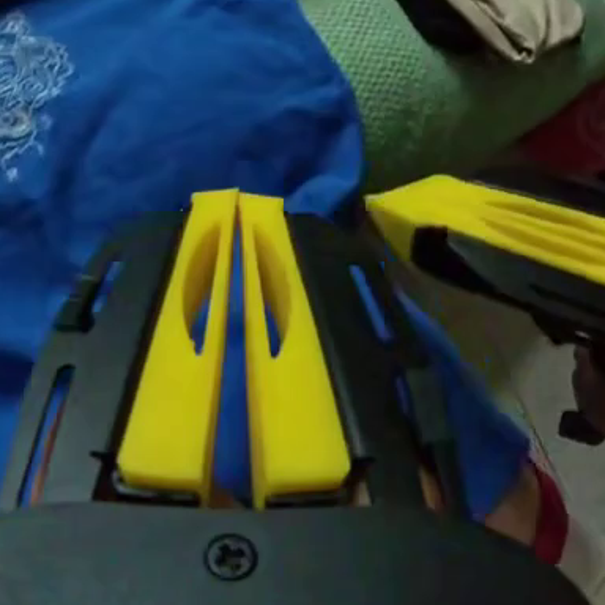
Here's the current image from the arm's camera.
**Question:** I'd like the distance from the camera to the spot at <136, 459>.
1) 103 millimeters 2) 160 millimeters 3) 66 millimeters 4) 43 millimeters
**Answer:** 3

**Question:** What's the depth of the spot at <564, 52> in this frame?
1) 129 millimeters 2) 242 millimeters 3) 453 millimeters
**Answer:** 3

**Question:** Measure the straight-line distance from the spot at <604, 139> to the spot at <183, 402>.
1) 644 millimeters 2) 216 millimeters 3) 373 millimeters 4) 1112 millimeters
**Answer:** 4

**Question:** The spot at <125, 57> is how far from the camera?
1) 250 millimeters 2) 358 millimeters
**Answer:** 1

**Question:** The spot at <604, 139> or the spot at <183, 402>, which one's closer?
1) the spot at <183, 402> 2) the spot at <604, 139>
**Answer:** 1

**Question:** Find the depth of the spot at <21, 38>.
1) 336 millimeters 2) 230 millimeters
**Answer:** 2

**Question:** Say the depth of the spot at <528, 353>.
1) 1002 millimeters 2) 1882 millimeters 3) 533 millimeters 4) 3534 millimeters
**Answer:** 1

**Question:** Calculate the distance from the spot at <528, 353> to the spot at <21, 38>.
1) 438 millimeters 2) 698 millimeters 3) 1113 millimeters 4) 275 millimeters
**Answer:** 3

